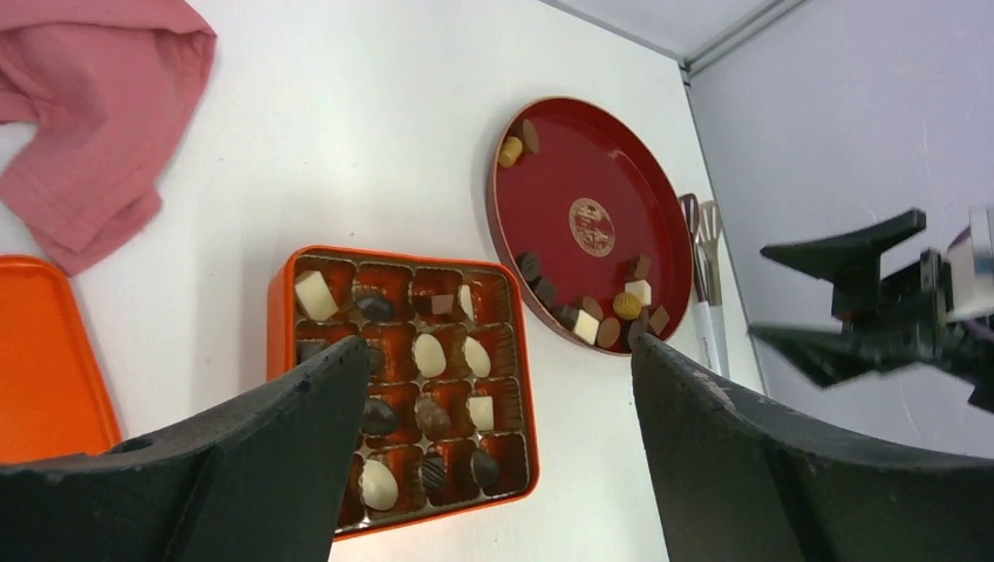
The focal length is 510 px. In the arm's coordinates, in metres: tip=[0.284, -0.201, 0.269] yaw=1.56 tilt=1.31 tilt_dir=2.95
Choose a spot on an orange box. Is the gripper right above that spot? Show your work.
Orange box: at (360, 272)
Spot straight below the gripper: (288, 422)
Offset right in the image ≈ 0.025 m
Offset up in the image ≈ 0.102 m
Image right, in the arm's axes = (cos(yaw), sin(yaw)) = (cos(1.56), sin(1.56)) = (0.011, 1.000)
Image up, in the arm's axes = (-sin(yaw), cos(yaw)) = (-1.000, 0.011)
Move = offset right × image right + offset up × image up = 0.025 × (0.011, 1.000) + 0.102 × (-1.000, 0.011) = (-0.102, 0.026) m
New position = tip + move = (0.284, -0.201) + (-0.102, 0.026) = (0.182, -0.175) m
Distance to move = √((-0.102)² + 0.026²) = 0.105 m
Lined up (within 0.02 m)? 0.105 ≥ 0.02, so no
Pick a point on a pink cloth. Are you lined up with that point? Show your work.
Pink cloth: at (104, 59)
Spot straight below the gripper: (288, 422)
Offset right in the image ≈ -0.145 m
Offset up in the image ≈ 0.193 m
Image right, in the arm's axes = (cos(yaw), sin(yaw)) = (cos(1.56), sin(1.56)) = (0.011, 1.000)
Image up, in the arm's axes = (-sin(yaw), cos(yaw)) = (-1.000, 0.011)
Move = offset right × image right + offset up × image up = -0.145 × (0.011, 1.000) + 0.193 × (-1.000, 0.011) = (-0.195, -0.143) m
New position = tip + move = (0.284, -0.201) + (-0.195, -0.143) = (0.089, -0.344) m
Distance to move = √((-0.195)² + (-0.143)²) = 0.242 m
Lined up (within 0.02 m)? 0.242 ≥ 0.02, so no
